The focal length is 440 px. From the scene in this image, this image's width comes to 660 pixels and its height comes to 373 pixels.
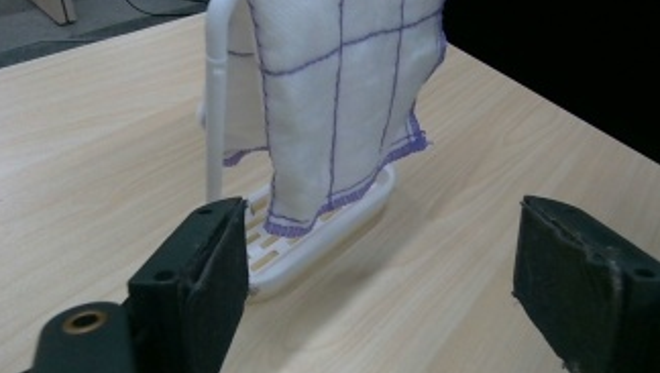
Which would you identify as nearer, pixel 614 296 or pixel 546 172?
pixel 614 296

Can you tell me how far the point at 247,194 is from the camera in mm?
332

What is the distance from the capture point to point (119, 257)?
0.917ft

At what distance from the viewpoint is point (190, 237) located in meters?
0.075

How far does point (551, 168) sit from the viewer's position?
424mm

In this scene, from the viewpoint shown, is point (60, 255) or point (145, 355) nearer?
point (145, 355)

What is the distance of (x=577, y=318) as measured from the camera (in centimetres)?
7.4

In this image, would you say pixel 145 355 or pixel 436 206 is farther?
pixel 436 206

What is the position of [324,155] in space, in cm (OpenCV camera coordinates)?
(-0.2, -1.4, 20.5)

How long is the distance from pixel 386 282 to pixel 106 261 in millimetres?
179

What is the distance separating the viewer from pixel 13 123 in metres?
0.339

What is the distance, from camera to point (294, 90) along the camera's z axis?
168mm

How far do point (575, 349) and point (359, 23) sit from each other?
149mm

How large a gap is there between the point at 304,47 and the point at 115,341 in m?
0.127

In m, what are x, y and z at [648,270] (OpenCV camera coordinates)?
(0.048, 0.013, 0.064)

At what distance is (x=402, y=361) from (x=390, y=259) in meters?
0.074

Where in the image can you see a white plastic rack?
(318, 241)

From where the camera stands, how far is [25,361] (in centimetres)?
23.0
